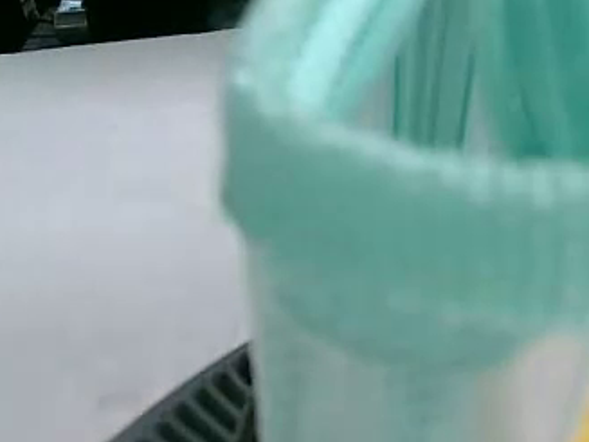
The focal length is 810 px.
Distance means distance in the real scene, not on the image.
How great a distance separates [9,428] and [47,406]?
0.045 ft

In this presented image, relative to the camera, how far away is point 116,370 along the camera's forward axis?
1.003 feet

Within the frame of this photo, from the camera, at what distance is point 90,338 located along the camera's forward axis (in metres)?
0.318

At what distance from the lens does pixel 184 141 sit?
0.398 meters

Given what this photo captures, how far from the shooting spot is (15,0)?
154.5 cm

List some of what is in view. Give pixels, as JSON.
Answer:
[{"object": "pouch", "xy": [453, 219]}]

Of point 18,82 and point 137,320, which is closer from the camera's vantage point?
point 137,320

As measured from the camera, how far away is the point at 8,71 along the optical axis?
45.2 cm

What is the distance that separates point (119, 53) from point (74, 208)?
0.125m

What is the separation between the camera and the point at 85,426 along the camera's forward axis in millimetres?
290

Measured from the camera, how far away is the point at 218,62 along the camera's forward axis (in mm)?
444

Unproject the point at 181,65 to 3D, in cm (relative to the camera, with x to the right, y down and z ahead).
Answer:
(-6.2, -8.5, 44.5)

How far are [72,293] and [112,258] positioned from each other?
2.2 cm

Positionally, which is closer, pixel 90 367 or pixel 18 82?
pixel 90 367

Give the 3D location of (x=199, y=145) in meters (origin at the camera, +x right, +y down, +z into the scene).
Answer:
(-0.046, -0.037, 0.396)

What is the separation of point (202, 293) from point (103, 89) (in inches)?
6.23

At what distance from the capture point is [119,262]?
0.345 m
